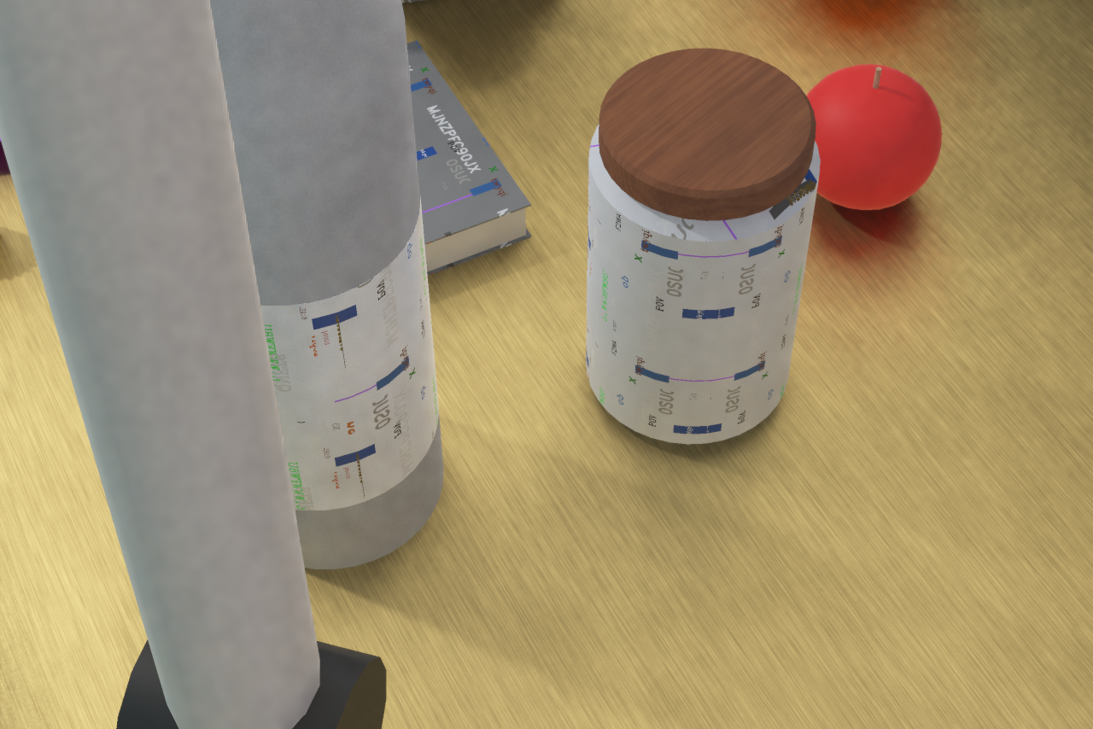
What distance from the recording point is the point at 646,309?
0.678 metres

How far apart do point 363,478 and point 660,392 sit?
12.4 cm

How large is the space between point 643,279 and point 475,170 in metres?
0.168

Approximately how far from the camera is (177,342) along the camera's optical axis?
387 mm

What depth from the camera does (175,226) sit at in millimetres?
364

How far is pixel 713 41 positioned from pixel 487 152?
14.7 centimetres

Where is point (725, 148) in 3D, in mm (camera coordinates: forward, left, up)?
(642, -63, 76)

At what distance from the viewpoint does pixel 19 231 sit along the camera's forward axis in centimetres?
81.8

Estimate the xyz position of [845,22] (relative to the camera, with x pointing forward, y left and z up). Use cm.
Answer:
(90.3, -14.8, 16.9)

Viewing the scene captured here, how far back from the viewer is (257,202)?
0.547m

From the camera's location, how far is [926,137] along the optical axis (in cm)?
78.5

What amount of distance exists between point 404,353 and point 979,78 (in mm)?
378

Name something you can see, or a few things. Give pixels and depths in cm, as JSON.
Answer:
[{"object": "jar", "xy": [698, 242], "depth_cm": 64.2}]

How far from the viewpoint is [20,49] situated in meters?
0.326

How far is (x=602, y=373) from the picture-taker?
0.731 metres

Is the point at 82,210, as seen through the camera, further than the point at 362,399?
No

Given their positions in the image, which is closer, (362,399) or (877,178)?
(362,399)

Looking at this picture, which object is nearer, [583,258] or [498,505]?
[498,505]
